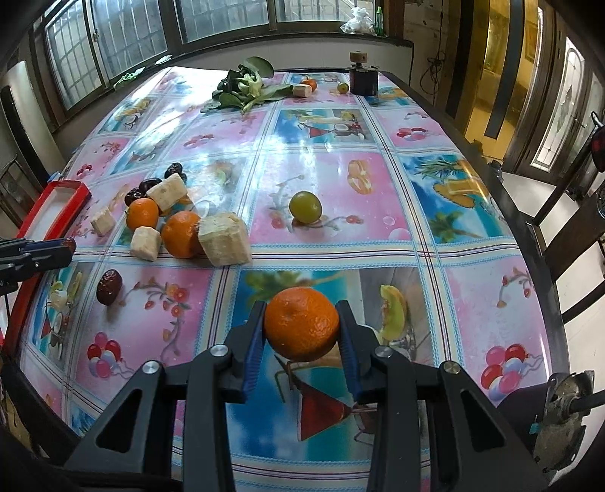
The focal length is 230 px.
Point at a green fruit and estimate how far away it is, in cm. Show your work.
Location: (305, 207)
Edges: (298, 192), (313, 222)
Span in pixels = sqrt((313 - 298)**2 + (222 - 192)**2) = 34 px
Real span ~ 2.6 cm
Depth = focal length * real span / span in pixels = 230 * 2.6 / 34 = 17.6 cm
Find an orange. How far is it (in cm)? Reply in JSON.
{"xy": [301, 318], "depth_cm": 9.3}
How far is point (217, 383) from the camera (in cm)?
6.1
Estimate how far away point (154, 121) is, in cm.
37.2
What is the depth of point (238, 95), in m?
0.356
